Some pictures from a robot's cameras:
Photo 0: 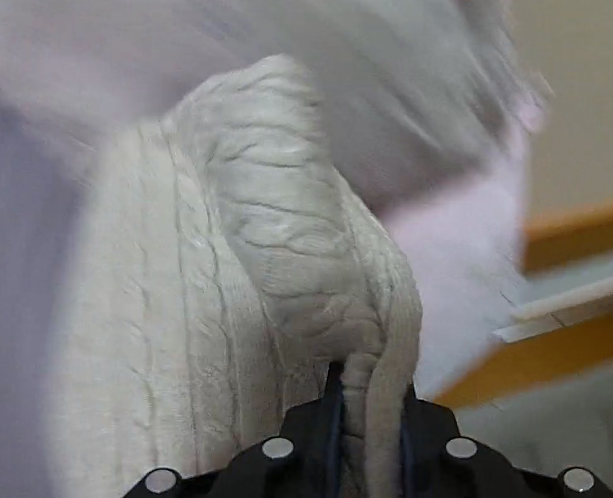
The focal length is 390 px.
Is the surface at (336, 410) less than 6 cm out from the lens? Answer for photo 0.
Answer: no
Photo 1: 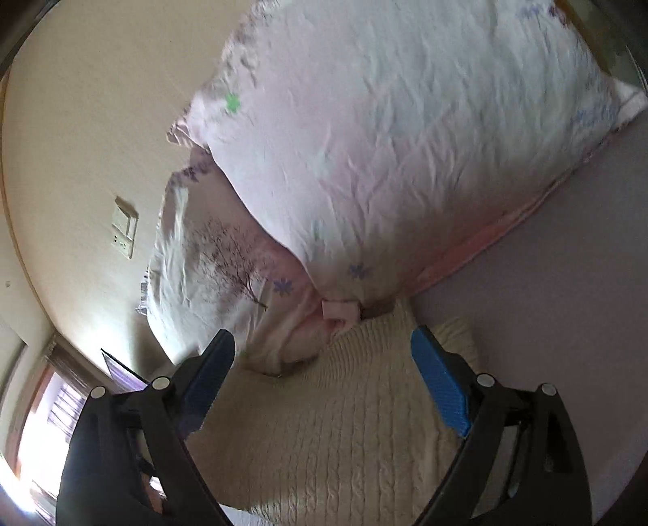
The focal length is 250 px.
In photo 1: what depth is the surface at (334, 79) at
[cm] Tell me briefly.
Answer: Depth: 16 cm.
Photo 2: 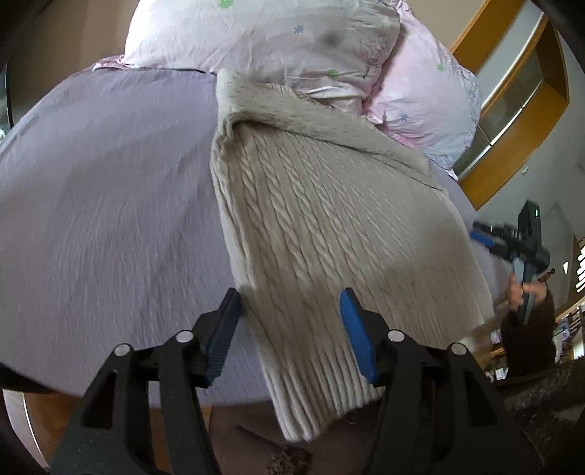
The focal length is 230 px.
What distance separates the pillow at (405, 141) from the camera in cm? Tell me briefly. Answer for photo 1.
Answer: About 18 cm from the camera.
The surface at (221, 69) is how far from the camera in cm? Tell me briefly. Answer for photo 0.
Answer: Close to 19 cm.
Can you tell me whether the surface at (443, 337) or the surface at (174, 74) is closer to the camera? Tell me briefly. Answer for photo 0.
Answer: The closer one is the surface at (174, 74).
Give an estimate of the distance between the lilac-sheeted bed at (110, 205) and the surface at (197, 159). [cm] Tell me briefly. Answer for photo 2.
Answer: Just about 9 cm.
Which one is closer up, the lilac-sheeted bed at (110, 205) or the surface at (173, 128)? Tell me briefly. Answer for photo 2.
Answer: The lilac-sheeted bed at (110, 205), I think.
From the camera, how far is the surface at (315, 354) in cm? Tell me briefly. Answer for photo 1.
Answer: It's about 32 cm away.
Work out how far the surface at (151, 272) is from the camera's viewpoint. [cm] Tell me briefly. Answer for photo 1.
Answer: It's 35 cm away.
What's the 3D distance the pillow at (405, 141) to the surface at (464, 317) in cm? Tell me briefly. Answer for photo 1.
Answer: Around 15 cm, point to point.
